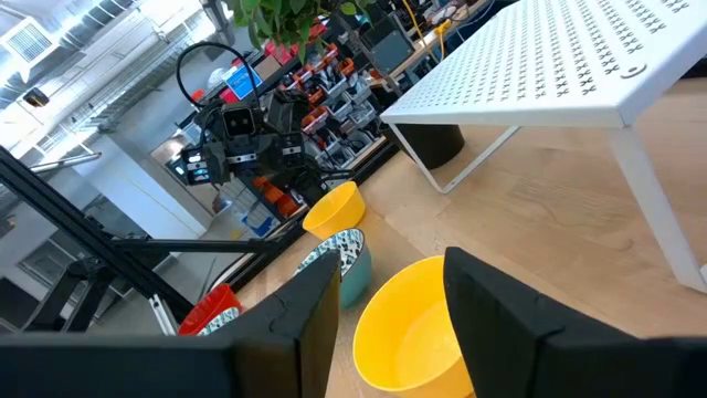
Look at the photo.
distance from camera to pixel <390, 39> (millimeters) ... 2454
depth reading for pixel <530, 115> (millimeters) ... 203
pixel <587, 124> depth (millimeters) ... 172
